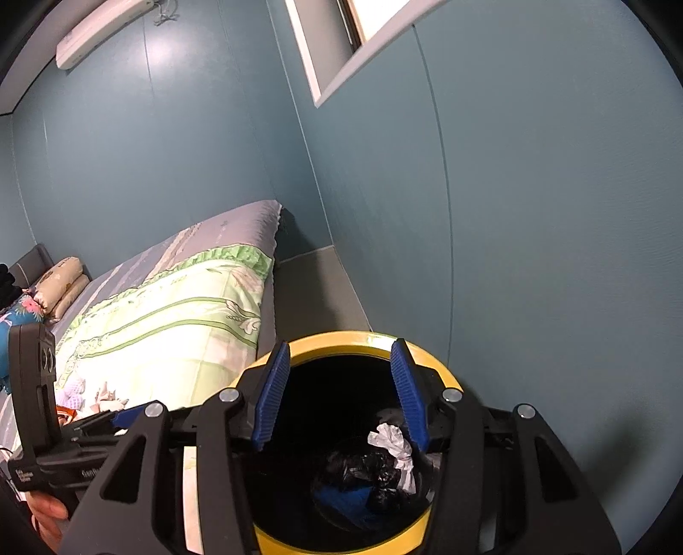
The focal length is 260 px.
Query: Which is at less depth: the point at [481, 320] or the point at [387, 397]?
Result: the point at [481, 320]
Query: Estimate depth: the point at [172, 218].
Result: approx. 1.491 metres
Query: depth check: the point at [369, 86] beyond the point at [265, 312]?
Result: no
Query: Which is nearest the camera out of the point at [235, 85] and the point at [174, 406]?
Result: the point at [174, 406]
